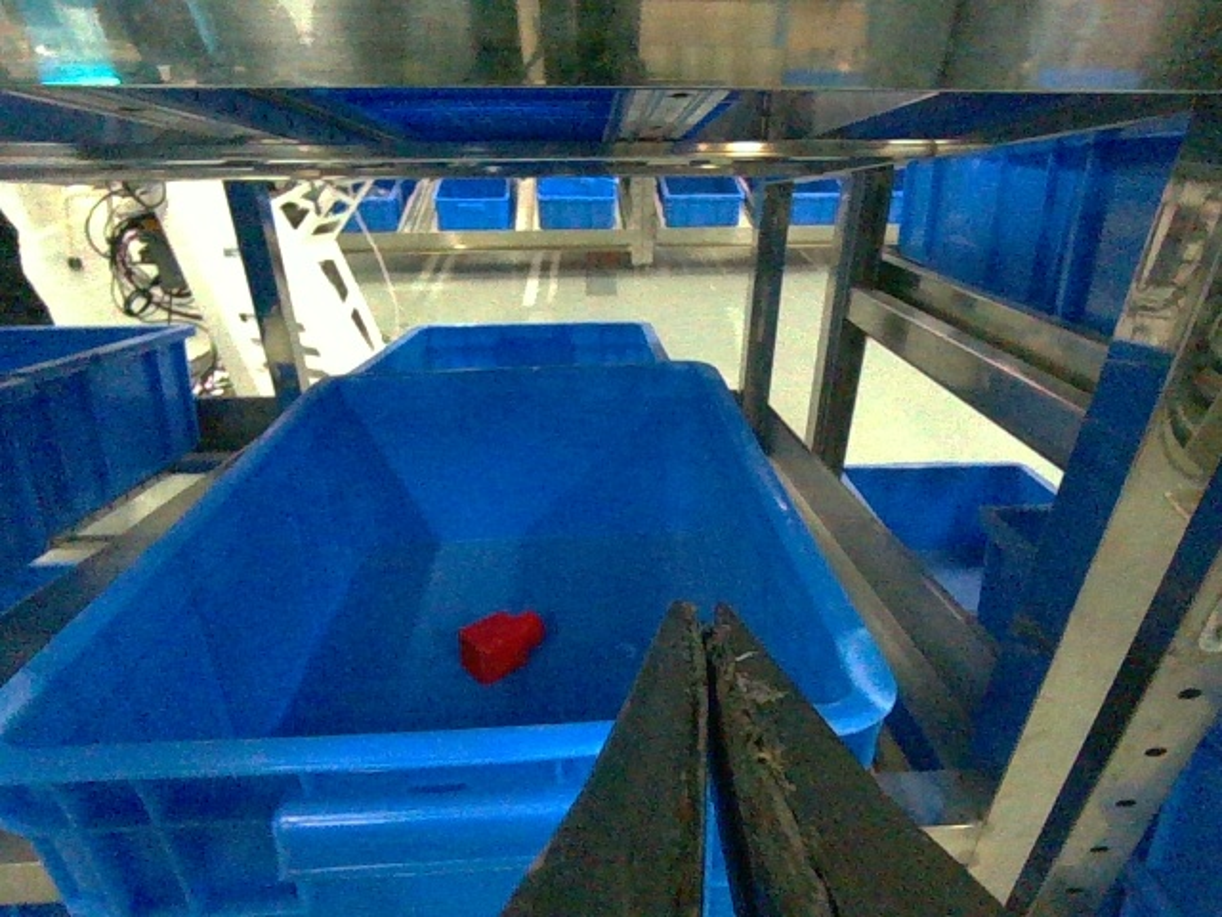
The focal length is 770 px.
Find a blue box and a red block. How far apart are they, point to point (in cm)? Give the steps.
Blue box: at (823, 642), depth ≈ 31.5 cm
Red block: at (499, 644), depth ≈ 52.6 cm
Offset in the image plane ≈ 17.3 cm
Depth offset = 52.6 − 31.5 = 21.1 cm
Straight-line distance = √(offset in the image plane² + depth offset²) = √(17.3² + 21.1²) = 27.3 cm
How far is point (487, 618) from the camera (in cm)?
55.1
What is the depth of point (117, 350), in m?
0.89
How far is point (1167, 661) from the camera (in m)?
0.42
